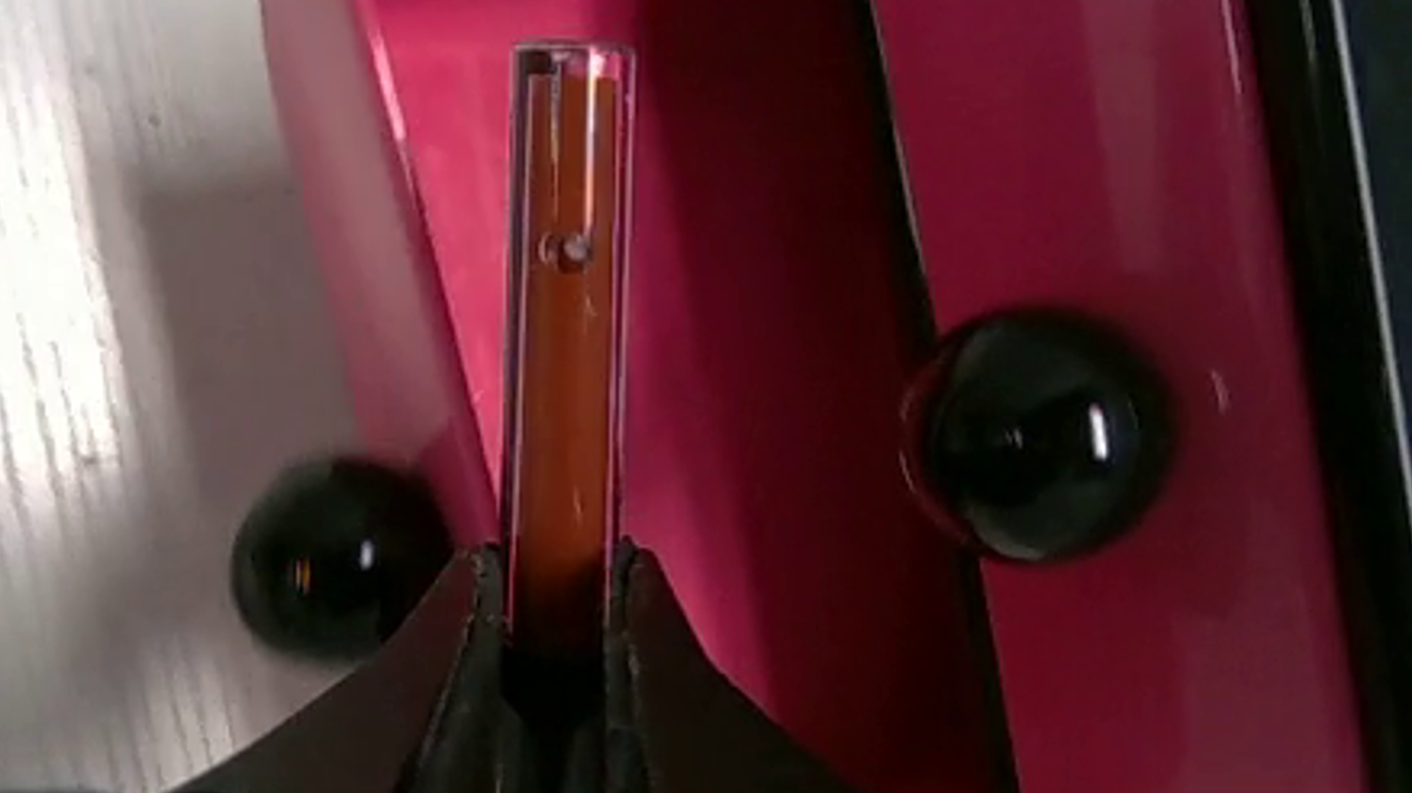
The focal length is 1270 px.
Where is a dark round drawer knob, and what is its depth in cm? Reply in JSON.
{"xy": [1039, 417], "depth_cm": 13.9}
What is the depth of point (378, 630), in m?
0.160
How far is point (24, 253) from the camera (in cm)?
22.9
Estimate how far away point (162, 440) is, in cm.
24.1
